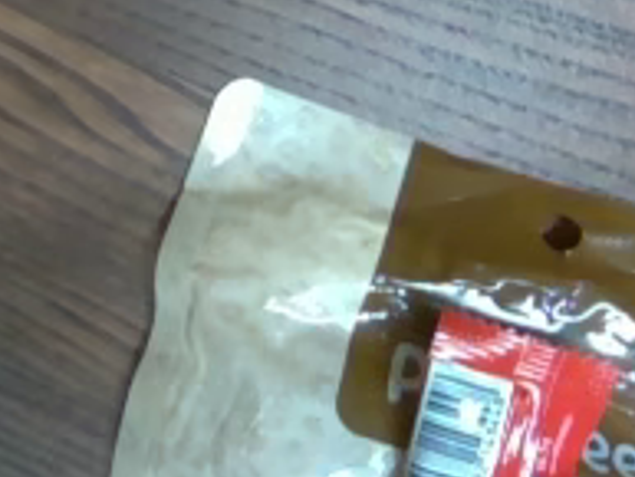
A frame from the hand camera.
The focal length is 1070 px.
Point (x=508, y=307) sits 9 in from the camera.
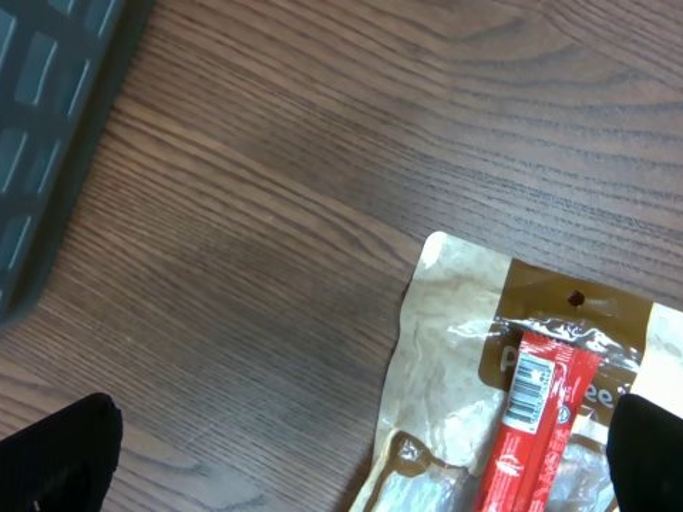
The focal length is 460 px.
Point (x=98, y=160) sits 10 in from the camera.
